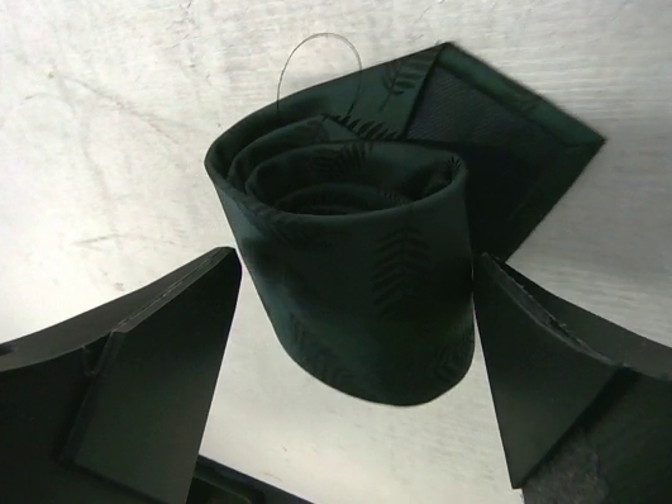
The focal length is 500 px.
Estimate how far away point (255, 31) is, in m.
0.189
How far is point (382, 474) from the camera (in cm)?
26.5
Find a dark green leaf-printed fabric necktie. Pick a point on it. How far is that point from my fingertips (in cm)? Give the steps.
Where the fingertips would meet: at (353, 263), depth ≈ 14.9 cm
Dark green leaf-printed fabric necktie: at (363, 186), depth ≈ 17.1 cm
Ahead = object depth - fingertip depth = 17.1 - 14.9 = 2.2 cm
Right of the fingertips ≈ 0.3 cm
Down from the fingertips ≈ -2.4 cm
Distance = √(ahead² + right² + down²) = √(2.2² + 0.3² + (-2.4)²) = 3.3 cm
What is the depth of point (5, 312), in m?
0.417
